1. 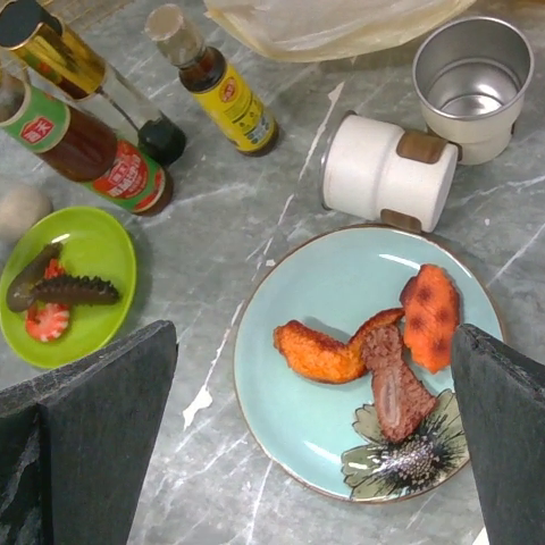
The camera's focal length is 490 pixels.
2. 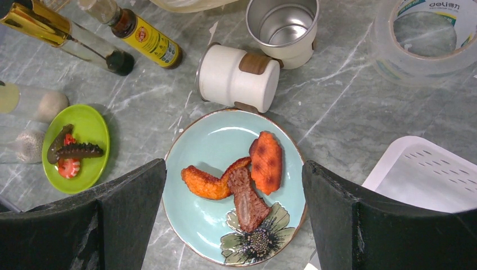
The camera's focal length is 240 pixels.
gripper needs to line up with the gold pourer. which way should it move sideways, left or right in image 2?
Left.
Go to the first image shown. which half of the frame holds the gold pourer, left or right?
Left.
